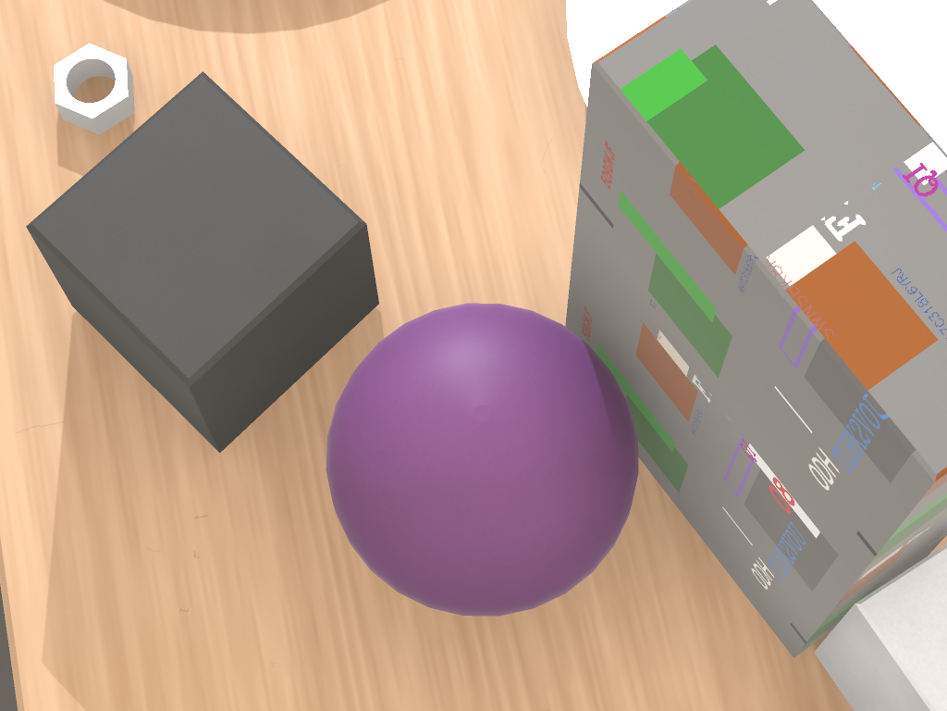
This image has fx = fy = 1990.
How far is point 525,123 from the cube @ 210,259? Report lengths in mm. No need to be exact. -> Around 111 millimetres
Distance of point 731,510 relative to the nut @ 84,69? Report lengths in mm. No need to be exact. -> Around 212 millimetres
Let me check the distance from point 562,575 to the box @ 771,298. Report lengths in mm. No need to be exact. -> Around 120 millimetres
What's the distance from my viewpoint to point 353,270? Report lengths in mm. No need to be exact. -> Around 480 millimetres
